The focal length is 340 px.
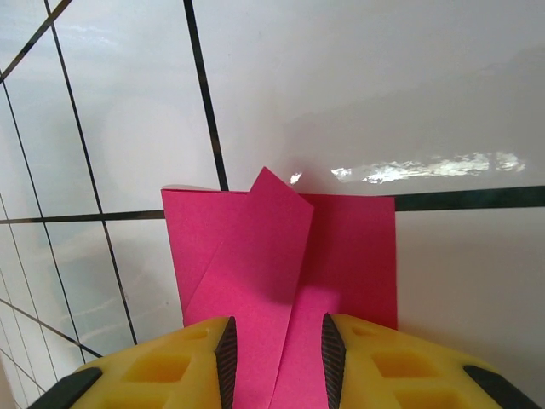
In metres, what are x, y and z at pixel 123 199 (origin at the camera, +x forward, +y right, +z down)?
(0.159, -0.071, -0.004)

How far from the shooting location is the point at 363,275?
88 millimetres

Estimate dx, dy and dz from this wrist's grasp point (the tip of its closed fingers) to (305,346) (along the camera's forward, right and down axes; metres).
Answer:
(0.013, 0.008, 0.009)

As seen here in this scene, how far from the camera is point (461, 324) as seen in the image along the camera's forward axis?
0.246 feet

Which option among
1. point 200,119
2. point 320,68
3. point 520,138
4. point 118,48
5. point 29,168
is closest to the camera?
point 520,138

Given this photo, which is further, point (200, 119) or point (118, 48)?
point (118, 48)

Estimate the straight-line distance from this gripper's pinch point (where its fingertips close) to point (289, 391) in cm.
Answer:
3.7

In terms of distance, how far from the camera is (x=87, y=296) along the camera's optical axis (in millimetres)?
222

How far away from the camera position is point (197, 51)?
106mm

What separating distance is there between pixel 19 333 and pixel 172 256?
39.0cm

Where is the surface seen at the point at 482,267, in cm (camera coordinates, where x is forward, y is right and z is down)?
(7.0, 4.4, 1.2)

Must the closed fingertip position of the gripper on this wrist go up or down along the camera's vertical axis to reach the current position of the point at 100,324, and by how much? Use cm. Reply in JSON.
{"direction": "down", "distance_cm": 4.2}

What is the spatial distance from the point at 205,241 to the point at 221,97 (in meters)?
0.05

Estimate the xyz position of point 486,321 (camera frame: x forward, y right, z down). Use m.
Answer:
(0.071, 0.046, 0.024)

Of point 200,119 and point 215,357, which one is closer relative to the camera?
point 215,357

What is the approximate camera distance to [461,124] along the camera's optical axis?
0.07m

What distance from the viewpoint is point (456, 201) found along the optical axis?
7.0cm

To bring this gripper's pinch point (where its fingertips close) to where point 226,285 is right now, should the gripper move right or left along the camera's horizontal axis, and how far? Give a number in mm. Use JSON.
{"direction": "left", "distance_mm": 18}

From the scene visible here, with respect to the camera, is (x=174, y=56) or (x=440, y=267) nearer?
(x=440, y=267)

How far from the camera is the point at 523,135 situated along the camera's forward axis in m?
0.06

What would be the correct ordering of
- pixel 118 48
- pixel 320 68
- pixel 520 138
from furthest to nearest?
pixel 118 48
pixel 320 68
pixel 520 138

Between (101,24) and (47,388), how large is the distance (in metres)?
0.41

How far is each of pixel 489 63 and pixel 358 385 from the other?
2.50 inches

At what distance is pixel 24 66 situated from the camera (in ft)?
0.65

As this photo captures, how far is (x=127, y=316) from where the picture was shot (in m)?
0.19

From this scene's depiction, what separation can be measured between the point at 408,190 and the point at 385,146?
1.1cm
